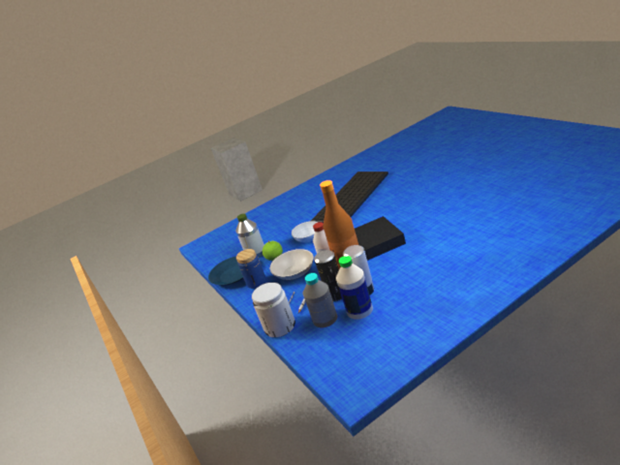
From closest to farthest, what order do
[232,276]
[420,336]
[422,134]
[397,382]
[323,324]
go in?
[397,382] → [420,336] → [323,324] → [232,276] → [422,134]

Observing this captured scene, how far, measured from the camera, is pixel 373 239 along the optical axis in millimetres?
1445

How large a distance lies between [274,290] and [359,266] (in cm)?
21.8

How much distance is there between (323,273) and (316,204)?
59.0 centimetres

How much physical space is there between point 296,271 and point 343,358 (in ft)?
1.316

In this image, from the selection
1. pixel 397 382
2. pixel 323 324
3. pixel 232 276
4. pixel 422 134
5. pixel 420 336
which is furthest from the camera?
pixel 422 134

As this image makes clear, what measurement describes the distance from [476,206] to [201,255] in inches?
36.18

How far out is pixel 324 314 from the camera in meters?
1.217

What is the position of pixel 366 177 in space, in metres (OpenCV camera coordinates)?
(0.210, -0.203, 1.857)

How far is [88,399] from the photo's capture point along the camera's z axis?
2466mm

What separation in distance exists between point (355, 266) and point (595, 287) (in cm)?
151.6

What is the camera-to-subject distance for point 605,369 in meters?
1.825

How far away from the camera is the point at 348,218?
125.9 centimetres

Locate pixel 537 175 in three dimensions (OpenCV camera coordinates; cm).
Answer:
(71.2, -17.8, 157.2)

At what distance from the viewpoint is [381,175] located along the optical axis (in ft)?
6.040

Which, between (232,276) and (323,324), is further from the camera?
(232,276)

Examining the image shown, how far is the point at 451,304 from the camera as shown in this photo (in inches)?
46.58

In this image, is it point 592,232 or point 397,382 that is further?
point 592,232

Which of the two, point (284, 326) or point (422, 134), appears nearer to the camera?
point (284, 326)

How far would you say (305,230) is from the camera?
1652mm

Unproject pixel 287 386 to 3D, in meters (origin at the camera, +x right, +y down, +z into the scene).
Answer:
(-0.099, 0.669, 2.183)

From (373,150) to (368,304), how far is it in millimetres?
1029

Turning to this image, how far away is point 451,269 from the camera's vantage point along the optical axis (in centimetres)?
129.3
